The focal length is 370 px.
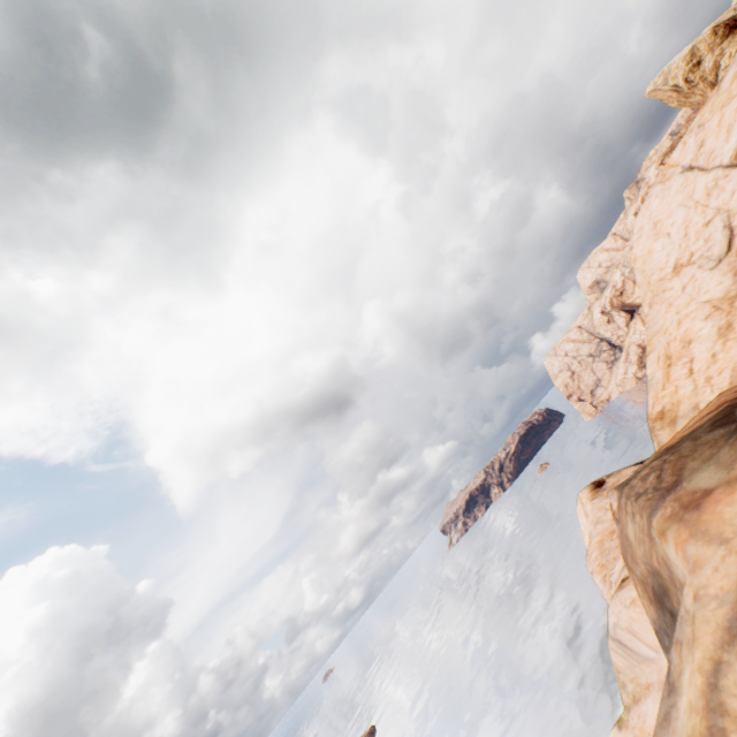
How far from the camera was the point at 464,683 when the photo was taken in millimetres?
72125

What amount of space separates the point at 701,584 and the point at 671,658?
1.22 meters

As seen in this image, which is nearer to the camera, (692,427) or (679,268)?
(692,427)

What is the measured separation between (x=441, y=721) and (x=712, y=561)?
90.3m

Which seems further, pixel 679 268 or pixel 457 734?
pixel 457 734

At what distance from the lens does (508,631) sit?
236 ft

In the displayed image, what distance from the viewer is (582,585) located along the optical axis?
200 feet

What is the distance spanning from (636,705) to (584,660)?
49.9 metres

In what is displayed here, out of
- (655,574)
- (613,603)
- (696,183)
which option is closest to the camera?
(655,574)

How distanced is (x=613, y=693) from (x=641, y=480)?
49.6 m

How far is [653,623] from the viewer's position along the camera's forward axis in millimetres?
7402

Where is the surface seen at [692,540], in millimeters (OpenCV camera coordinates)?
(5130, 2725, 5832)

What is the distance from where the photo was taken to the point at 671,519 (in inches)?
257

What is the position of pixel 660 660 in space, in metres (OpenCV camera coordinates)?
(8.42, 8.42, 10.62)

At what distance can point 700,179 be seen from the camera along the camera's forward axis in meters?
13.2

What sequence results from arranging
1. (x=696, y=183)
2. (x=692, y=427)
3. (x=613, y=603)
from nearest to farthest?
1. (x=692, y=427)
2. (x=613, y=603)
3. (x=696, y=183)

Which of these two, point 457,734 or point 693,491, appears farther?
point 457,734

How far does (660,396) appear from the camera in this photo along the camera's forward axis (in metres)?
13.4

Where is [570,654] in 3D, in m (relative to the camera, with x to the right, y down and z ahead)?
(27.75, 39.29, 50.59)

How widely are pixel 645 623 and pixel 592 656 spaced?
4982cm

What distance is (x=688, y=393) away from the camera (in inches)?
493

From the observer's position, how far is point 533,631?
63625mm

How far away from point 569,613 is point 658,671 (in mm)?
60921
